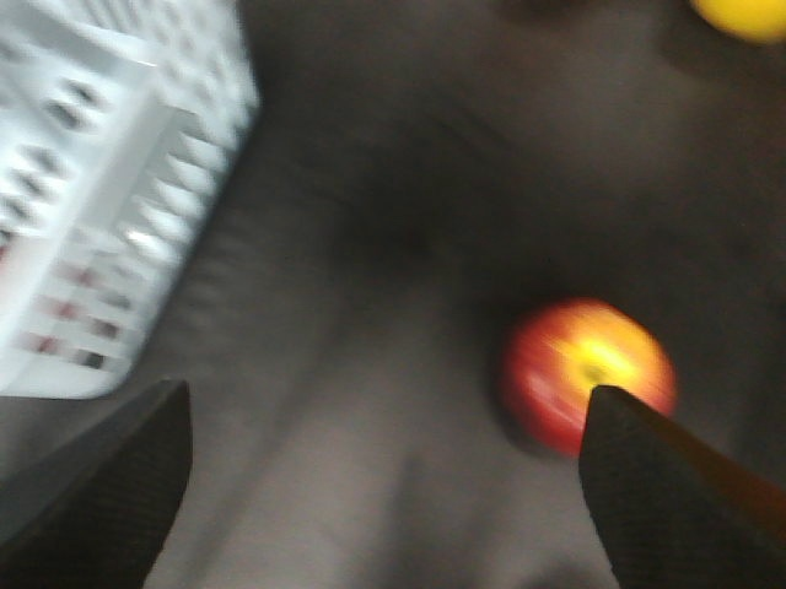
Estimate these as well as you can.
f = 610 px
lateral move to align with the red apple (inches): right: 3.7
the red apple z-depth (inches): 12.0
